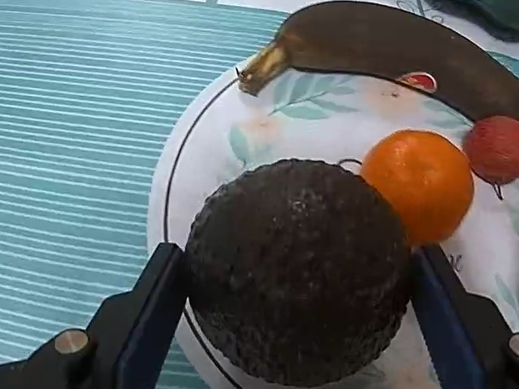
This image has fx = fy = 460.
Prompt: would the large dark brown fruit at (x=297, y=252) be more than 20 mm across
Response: Yes

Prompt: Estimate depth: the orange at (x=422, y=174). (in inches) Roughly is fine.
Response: Approximately 6 in

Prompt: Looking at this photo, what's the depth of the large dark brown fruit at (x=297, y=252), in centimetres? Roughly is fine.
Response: Approximately 10 cm

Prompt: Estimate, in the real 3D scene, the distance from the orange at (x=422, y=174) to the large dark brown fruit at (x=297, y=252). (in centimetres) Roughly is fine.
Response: Approximately 8 cm

